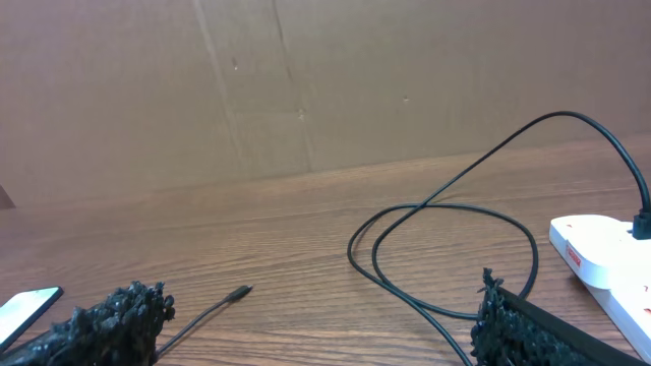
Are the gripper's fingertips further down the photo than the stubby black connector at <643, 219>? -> yes
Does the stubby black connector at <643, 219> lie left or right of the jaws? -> right
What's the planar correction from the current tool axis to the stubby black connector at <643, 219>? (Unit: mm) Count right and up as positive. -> 261, -68
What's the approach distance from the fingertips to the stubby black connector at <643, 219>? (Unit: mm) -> 161
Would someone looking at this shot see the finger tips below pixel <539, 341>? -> no
